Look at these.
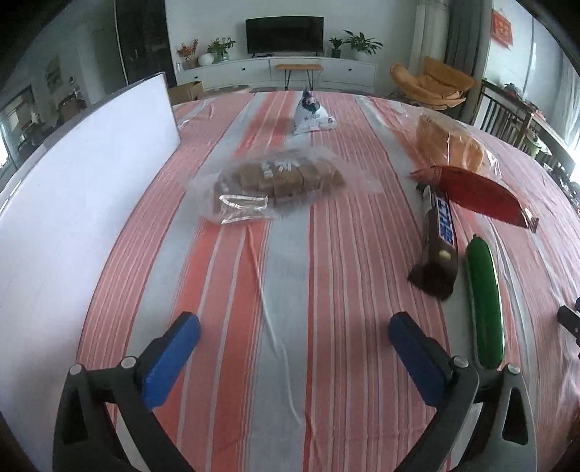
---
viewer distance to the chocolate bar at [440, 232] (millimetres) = 126
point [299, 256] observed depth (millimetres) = 138
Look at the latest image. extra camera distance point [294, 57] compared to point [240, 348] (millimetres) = 1686
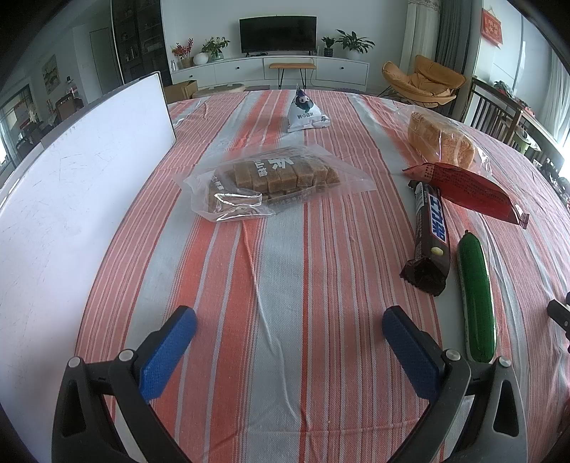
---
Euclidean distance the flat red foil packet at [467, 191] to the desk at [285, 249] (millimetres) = 165
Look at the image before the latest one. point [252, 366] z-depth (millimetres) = 99
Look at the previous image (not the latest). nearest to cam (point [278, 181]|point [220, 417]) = point [220, 417]
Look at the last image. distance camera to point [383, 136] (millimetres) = 241
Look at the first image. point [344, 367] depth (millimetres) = 99
